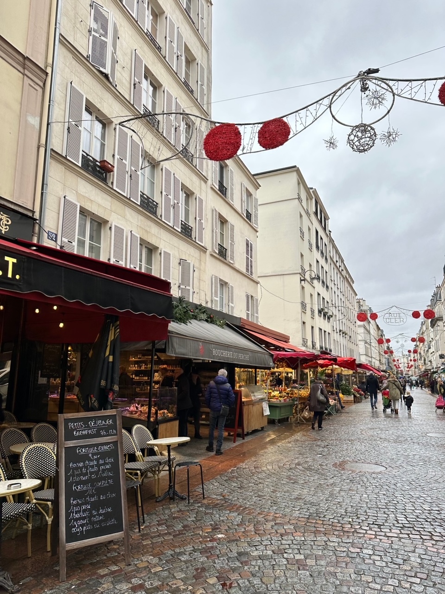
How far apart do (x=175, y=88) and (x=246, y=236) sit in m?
7.36

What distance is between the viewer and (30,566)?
3777mm

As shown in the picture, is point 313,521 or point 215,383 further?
point 215,383

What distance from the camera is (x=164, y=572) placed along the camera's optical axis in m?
3.63

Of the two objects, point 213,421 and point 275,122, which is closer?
point 275,122

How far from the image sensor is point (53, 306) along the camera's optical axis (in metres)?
6.95

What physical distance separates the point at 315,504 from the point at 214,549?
6.33 feet

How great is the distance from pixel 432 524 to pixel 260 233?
24610 mm

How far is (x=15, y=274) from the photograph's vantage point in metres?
3.72

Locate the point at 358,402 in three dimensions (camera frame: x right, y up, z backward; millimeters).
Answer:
(9647, -7445, -28484)

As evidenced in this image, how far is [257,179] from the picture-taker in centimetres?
2952

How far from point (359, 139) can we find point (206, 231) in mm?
8172

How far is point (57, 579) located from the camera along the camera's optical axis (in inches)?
139

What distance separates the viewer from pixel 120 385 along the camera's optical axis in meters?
10.0

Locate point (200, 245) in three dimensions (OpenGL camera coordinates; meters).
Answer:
(-0.77, 1.80, -13.98)

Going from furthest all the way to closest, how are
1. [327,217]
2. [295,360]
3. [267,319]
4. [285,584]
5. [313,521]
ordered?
[327,217] > [267,319] > [295,360] > [313,521] > [285,584]

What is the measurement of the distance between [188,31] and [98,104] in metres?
7.29

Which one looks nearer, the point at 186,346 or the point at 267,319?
the point at 186,346

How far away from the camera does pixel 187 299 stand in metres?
12.7

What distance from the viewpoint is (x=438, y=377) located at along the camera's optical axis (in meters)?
38.3

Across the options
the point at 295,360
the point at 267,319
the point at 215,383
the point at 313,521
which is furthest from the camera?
the point at 267,319

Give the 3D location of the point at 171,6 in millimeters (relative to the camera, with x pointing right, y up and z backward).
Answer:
(-1695, 9613, -13297)

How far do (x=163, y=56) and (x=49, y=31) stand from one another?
4.83m
